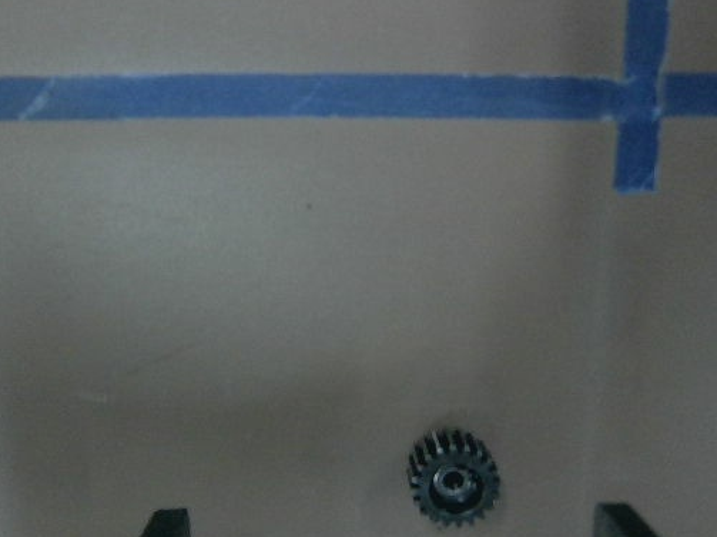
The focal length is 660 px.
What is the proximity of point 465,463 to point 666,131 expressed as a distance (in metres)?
0.092

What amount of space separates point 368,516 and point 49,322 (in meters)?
0.095

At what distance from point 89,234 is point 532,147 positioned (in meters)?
0.107

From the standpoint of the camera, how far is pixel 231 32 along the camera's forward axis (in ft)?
0.493

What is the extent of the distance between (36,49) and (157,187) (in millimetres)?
41

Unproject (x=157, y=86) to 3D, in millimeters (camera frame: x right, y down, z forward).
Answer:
(-46, -42, 152)

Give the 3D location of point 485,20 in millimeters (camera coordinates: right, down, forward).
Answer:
(29, -56, 152)

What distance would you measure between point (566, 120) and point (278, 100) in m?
0.067

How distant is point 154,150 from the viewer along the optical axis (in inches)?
6.06

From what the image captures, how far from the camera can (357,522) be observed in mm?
171

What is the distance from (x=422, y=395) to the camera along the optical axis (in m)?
0.166

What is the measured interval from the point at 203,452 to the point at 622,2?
0.482 ft

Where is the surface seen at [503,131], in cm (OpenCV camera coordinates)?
(3.4, -3.2, 15.6)

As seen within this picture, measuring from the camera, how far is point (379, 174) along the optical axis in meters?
0.156

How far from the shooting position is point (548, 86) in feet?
0.506

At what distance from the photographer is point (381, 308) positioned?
0.162 meters

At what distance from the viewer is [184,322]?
16.1 centimetres

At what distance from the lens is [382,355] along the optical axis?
0.537 feet
